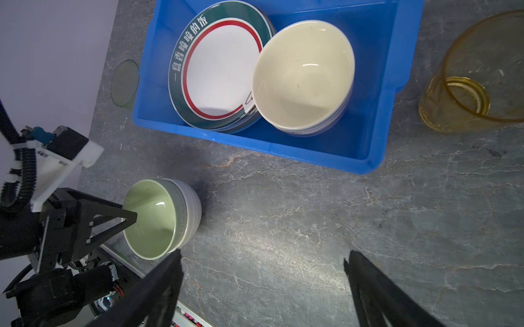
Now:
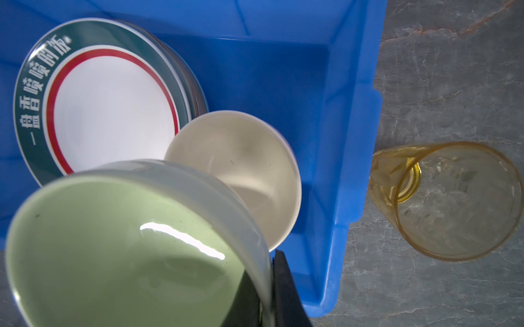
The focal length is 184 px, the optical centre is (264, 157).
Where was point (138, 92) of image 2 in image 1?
[240, 45]
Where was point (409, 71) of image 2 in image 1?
[469, 12]
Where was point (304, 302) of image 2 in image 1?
[352, 158]
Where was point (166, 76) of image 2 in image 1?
[260, 28]
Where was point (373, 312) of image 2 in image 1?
[436, 260]
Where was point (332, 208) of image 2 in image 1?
[381, 81]
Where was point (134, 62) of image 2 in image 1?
[241, 26]
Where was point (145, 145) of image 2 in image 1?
[237, 79]
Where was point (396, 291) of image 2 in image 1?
[467, 238]
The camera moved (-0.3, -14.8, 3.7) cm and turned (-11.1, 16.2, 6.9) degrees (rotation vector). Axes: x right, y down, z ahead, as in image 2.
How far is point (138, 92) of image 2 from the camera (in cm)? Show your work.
Match in image 1: (240, 45)
Lens distortion: small, but non-square pixels can throw off triangulation
Depth by eye: about 20.1 cm
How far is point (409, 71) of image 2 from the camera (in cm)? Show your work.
Match in image 1: (469, 12)
Lens distortion: small, but non-square pixels can throw off triangulation
Depth by eye: about 20.7 cm
